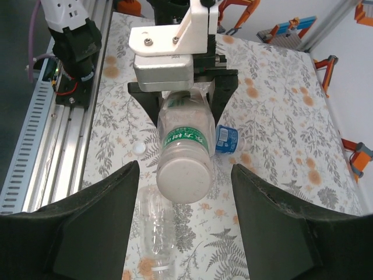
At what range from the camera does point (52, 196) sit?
0.434 m

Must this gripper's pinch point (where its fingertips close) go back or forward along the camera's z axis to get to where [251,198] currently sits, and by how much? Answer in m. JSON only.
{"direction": "back", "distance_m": 0.044}

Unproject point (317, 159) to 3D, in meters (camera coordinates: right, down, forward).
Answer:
(0.366, 0.058, 0.643)

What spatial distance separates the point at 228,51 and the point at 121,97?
390 millimetres

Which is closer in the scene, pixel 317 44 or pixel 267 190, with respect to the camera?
pixel 267 190

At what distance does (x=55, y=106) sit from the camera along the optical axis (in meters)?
0.512

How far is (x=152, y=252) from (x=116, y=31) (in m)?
0.588

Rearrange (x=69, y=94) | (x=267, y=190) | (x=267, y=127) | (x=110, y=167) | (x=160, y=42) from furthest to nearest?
(x=267, y=127)
(x=69, y=94)
(x=110, y=167)
(x=160, y=42)
(x=267, y=190)

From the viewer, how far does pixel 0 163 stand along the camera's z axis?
1.426ft

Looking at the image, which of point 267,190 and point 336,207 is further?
point 336,207

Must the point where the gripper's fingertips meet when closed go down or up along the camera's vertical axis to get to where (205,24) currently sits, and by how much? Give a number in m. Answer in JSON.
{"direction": "up", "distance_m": 0.090}

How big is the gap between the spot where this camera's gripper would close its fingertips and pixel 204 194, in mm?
31

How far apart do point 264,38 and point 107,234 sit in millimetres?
948

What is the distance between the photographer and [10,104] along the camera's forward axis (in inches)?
19.19

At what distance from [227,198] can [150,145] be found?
0.707 ft

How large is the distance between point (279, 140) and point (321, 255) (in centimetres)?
62.0

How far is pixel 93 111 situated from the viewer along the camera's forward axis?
53.6cm

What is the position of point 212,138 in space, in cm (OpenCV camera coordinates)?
(2.4, -0.1, 22.7)

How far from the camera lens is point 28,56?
547 mm

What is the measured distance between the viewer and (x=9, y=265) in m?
0.047

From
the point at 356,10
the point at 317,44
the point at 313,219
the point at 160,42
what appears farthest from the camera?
the point at 317,44

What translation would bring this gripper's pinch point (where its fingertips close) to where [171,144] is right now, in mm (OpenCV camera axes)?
(-11, -15, 30)

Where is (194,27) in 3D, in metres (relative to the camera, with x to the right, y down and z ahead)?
(0.004, -0.070, 0.143)

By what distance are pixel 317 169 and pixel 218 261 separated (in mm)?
376

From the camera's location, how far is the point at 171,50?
15.5 cm

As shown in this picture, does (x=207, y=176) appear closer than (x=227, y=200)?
Yes

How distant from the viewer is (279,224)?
7.4cm
